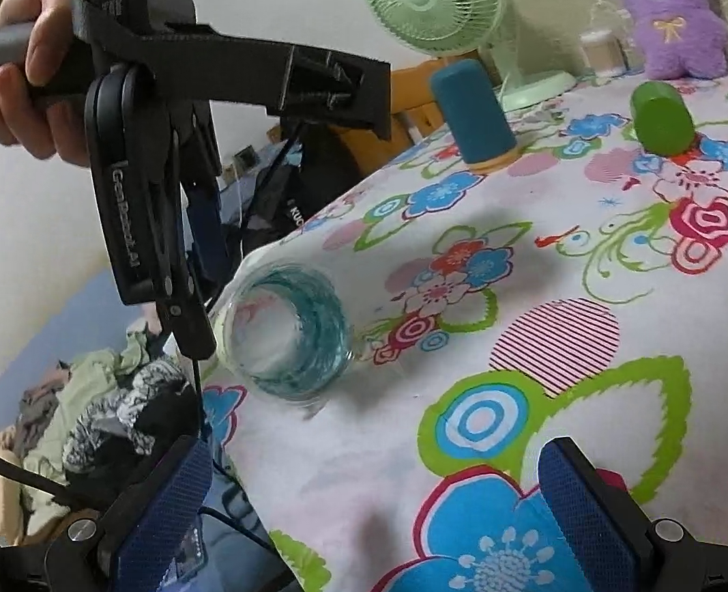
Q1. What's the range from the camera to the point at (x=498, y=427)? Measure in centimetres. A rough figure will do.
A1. 15 centimetres

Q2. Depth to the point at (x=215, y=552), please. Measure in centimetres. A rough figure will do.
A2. 57 centimetres

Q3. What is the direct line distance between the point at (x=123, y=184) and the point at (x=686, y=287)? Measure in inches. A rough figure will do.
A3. 9 inches

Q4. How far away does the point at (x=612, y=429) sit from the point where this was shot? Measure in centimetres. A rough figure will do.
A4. 12 centimetres

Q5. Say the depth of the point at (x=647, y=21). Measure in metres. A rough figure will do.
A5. 0.35 metres

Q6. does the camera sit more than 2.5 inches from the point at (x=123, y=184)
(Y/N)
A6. Y

